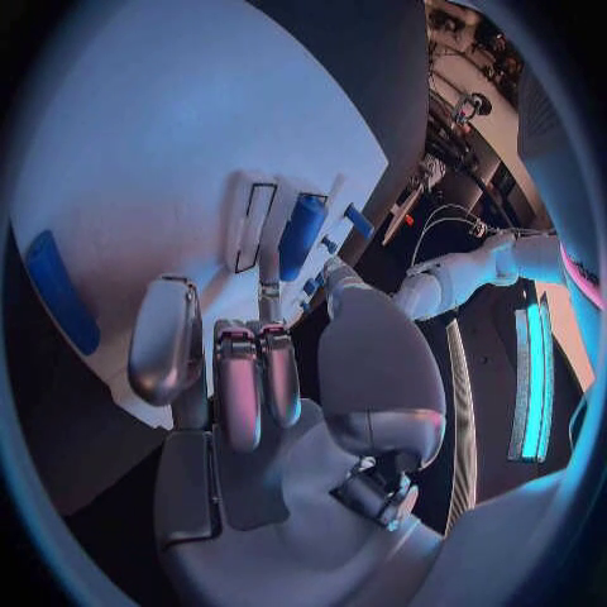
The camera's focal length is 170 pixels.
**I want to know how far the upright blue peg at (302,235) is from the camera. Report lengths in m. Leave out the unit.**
0.120

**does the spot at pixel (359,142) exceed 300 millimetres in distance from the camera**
no

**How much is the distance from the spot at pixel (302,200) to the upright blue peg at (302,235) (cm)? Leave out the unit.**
2.1

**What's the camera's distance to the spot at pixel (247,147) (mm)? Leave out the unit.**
73

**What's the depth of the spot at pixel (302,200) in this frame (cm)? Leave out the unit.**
10.6

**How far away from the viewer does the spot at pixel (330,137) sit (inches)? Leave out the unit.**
4.3

